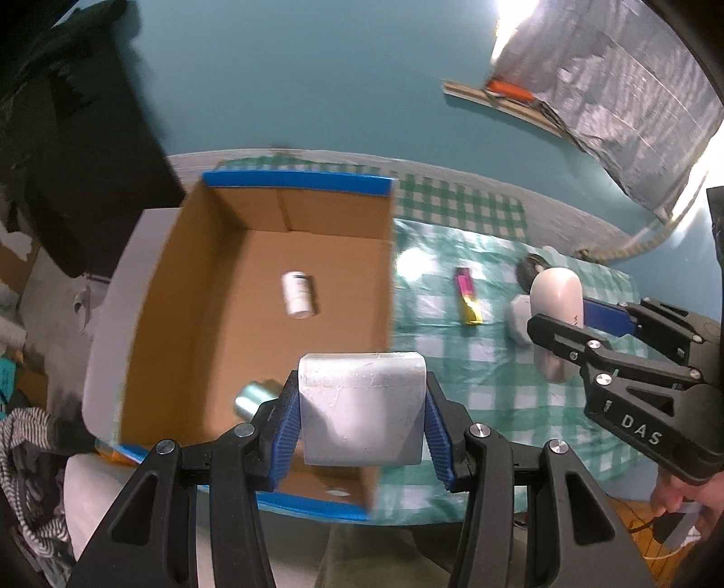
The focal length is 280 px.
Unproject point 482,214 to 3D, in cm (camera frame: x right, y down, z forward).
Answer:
(40.3, -29.9, 82.1)

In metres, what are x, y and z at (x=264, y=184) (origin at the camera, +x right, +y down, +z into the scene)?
(-0.106, -0.132, 0.273)

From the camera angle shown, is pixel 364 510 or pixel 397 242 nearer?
pixel 364 510

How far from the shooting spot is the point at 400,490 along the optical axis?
25.0cm

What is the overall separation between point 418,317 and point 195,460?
29.0cm

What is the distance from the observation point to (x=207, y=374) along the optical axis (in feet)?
0.93

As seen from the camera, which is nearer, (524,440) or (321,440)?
(321,440)

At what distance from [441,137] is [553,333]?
79.3 cm

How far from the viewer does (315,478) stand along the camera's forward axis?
0.24 m

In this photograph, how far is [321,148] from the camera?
0.81 meters

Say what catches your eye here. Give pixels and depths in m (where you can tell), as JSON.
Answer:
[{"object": "white block", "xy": [362, 407], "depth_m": 0.101}, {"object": "pale green cylinder", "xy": [254, 398]}, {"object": "blue-edged cardboard box", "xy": [254, 289], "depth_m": 0.325}, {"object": "table", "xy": [479, 362], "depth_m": 0.309}, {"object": "small white bottle", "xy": [297, 294], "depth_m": 0.300}]

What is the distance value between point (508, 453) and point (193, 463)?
90mm

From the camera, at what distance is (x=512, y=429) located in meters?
0.28

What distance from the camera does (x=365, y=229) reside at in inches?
13.31

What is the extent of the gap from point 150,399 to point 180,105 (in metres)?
0.95

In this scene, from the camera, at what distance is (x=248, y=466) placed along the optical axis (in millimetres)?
62

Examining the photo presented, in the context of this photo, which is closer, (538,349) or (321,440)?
(321,440)

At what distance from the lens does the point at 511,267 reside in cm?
36.2
